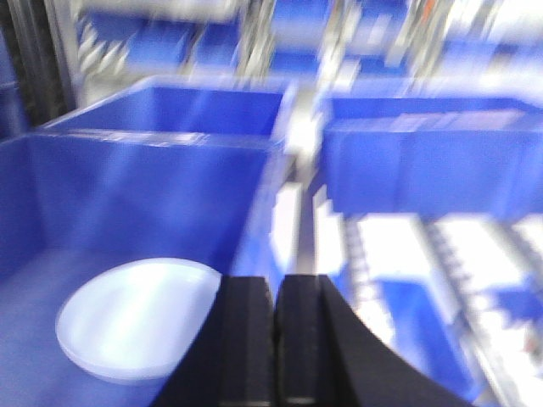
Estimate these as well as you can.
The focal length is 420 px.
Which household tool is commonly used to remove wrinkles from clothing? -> A clothes iron.
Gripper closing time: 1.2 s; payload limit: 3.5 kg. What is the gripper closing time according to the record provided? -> The gripper closing time is 1.2 s.
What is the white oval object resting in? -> Inside a blue bin.
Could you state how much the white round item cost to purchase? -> The price of the item cannot be determined from the photograph.
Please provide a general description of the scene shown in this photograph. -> The photograph shows several blue containers arranged in rows, with a pale, rounded item in one of them at the left. Light-coloured strips run along the right side, and the background is blurred. Dark gripper fingers extend into view from the bottom edge.
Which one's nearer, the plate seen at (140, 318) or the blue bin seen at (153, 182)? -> the plate
